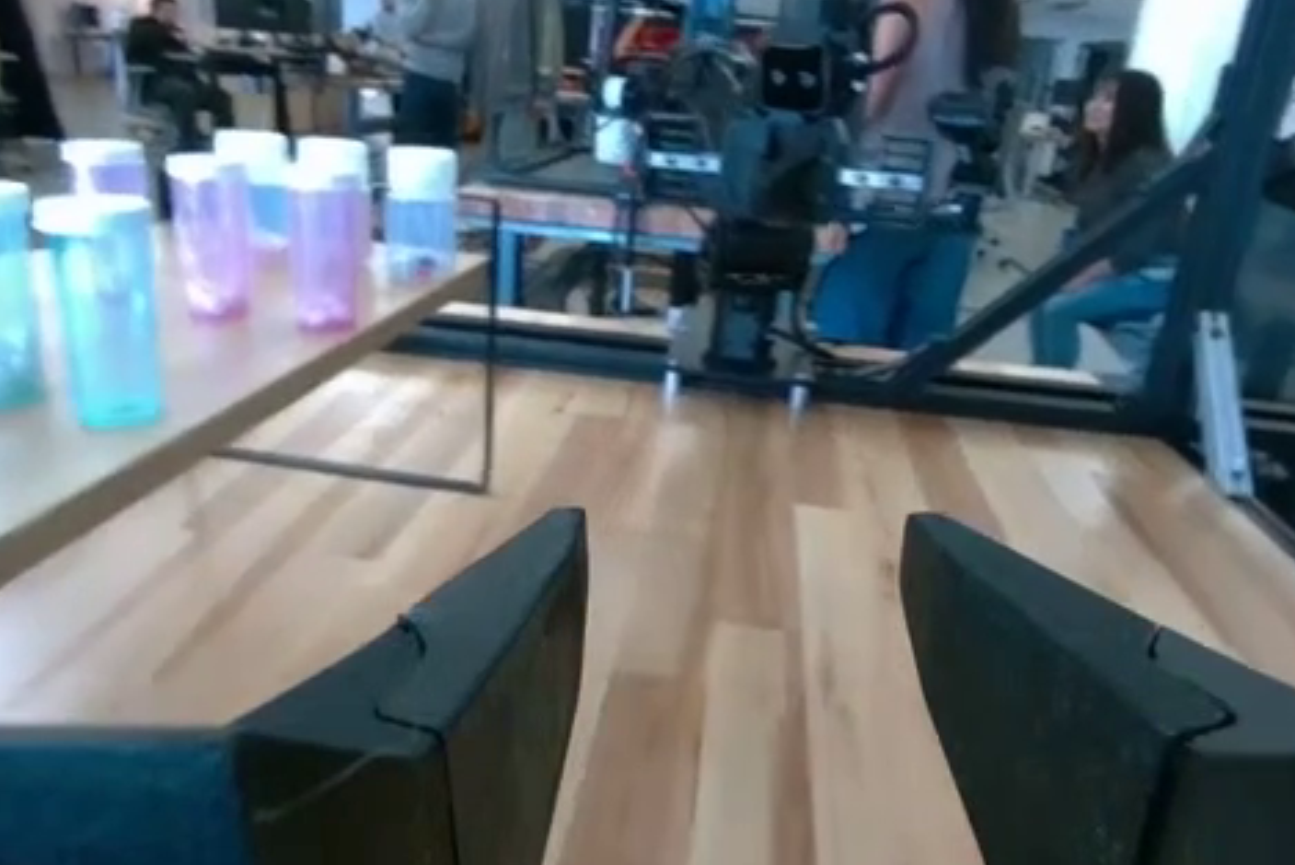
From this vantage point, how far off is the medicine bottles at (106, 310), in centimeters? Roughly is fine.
Approximately 24 centimeters.
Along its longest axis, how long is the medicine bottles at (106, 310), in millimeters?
Approximately 65 millimeters.
